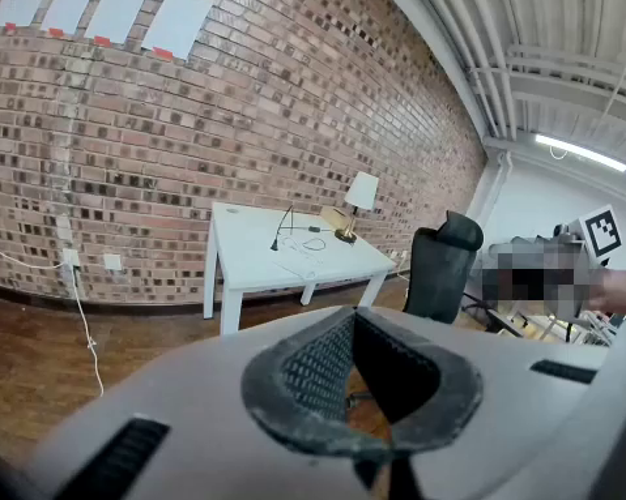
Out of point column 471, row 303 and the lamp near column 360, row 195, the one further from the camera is point column 471, row 303.
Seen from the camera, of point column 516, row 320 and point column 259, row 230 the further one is point column 516, row 320.
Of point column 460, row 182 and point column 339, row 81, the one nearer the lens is point column 339, row 81.
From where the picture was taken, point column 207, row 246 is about 42.0 inches away.
